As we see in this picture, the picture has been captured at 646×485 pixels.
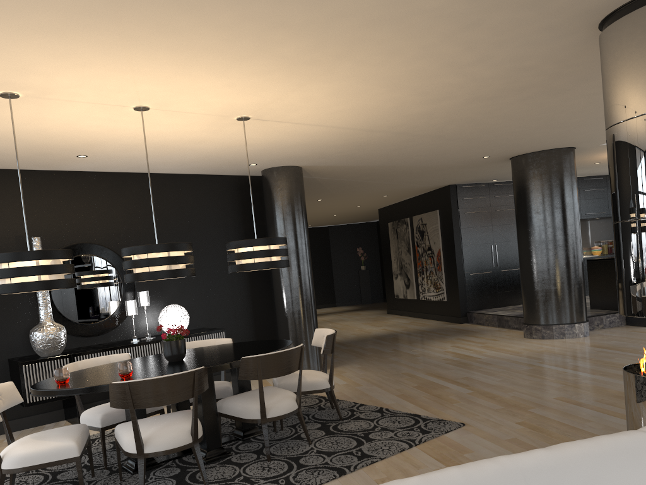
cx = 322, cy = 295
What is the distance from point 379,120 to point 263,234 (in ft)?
9.43

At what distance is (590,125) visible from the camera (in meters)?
6.58

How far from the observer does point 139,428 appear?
3.73 meters

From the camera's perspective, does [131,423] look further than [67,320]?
No

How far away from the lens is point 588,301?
421 inches

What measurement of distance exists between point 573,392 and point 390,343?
430 centimetres

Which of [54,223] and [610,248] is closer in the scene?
[54,223]

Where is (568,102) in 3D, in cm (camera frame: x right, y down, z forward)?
(238, -187, 540)

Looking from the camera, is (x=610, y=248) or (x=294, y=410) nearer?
(x=294, y=410)

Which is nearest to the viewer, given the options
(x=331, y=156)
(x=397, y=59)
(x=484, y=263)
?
(x=397, y=59)

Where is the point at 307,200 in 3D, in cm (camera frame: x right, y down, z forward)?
(-31, -191, 1113)

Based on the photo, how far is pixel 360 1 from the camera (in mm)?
2887

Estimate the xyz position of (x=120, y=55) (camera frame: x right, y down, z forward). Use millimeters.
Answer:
(-1190, -1406, 3266)

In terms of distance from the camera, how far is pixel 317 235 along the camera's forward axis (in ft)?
61.2

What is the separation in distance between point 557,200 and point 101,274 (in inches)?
245

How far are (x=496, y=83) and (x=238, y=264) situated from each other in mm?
2583

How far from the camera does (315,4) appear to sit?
113 inches

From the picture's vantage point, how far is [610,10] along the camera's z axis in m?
3.31

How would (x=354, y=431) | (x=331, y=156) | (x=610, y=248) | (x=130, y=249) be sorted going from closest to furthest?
(x=130, y=249)
(x=354, y=431)
(x=331, y=156)
(x=610, y=248)

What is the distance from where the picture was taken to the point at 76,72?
3448mm

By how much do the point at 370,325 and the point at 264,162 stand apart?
614cm

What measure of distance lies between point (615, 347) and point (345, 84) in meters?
5.11

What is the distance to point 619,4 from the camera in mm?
3237
